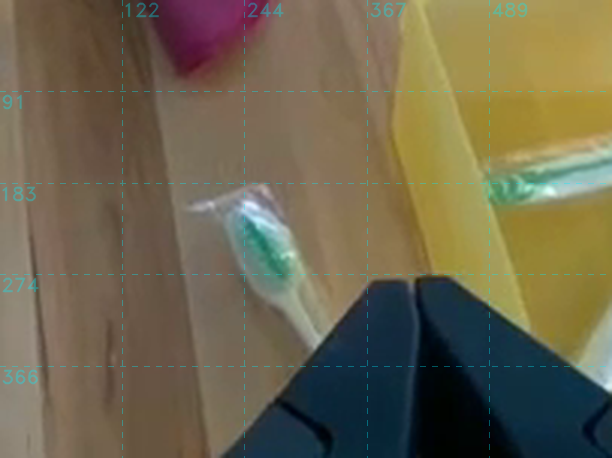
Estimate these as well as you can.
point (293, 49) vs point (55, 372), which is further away Point (293, 49)
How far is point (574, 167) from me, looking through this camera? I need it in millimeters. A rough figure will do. Approximately 322 mm
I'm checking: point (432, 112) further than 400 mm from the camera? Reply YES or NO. NO
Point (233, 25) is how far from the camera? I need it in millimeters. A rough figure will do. Approximately 332 mm
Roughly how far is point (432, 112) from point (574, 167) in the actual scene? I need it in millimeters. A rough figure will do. Approximately 69 mm
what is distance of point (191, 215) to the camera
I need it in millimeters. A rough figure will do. Approximately 308 mm
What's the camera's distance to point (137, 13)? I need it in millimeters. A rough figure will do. Approximately 341 mm
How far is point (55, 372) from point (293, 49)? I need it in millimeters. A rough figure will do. Approximately 139 mm
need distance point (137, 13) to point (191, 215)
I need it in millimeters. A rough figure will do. Approximately 82 mm
